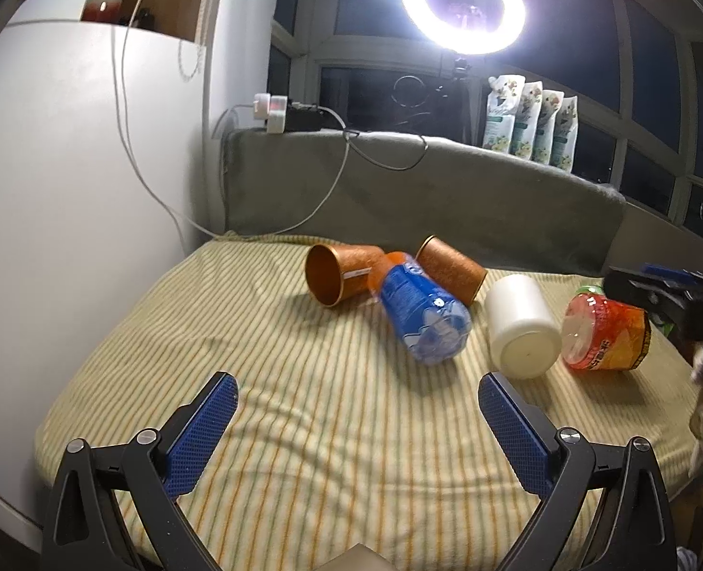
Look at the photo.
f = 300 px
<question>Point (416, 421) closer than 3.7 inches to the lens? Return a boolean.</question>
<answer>False</answer>
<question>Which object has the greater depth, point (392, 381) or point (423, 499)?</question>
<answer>Point (392, 381).</answer>
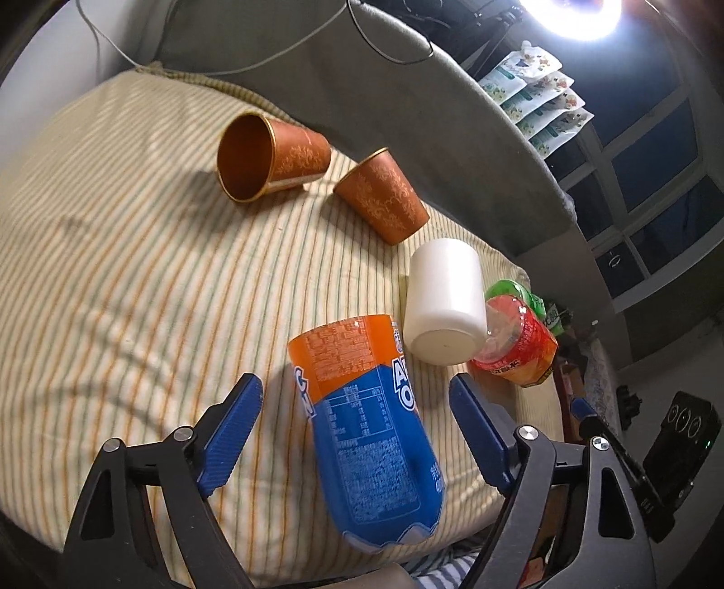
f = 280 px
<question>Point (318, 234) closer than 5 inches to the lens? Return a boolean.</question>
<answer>False</answer>
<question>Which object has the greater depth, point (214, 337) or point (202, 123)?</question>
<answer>Point (202, 123).</answer>
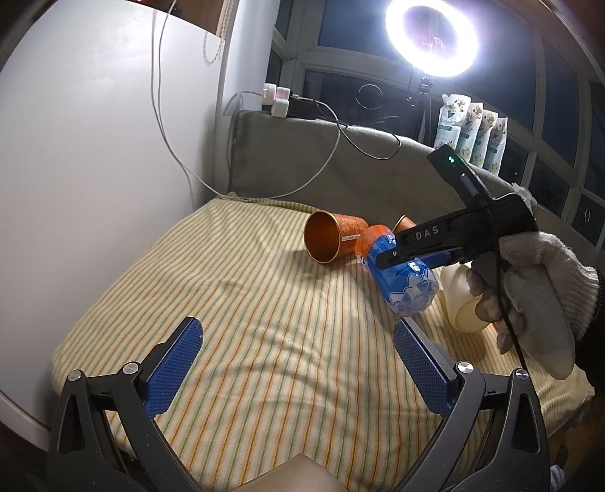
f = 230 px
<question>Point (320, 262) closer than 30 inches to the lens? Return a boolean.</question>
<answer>True</answer>
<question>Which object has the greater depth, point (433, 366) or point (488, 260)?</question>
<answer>Point (488, 260).</answer>
